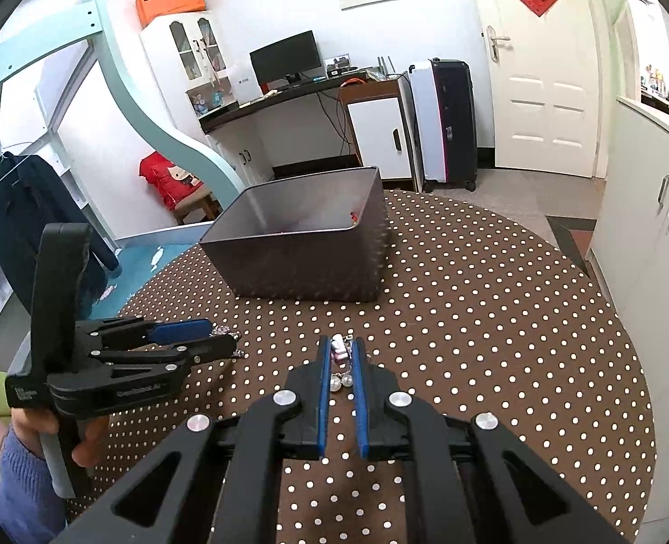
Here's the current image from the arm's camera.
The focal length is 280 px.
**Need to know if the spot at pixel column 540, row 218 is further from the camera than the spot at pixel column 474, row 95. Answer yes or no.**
no

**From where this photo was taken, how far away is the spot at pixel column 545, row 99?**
Maybe 3.8 feet.

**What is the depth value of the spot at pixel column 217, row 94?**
Somewhere near 5.7 feet.

